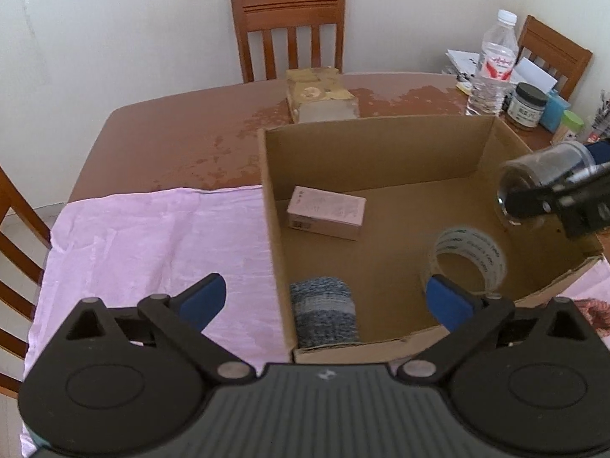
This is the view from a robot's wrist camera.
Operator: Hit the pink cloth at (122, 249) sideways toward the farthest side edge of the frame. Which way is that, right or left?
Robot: right
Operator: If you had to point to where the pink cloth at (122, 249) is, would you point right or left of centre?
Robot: left
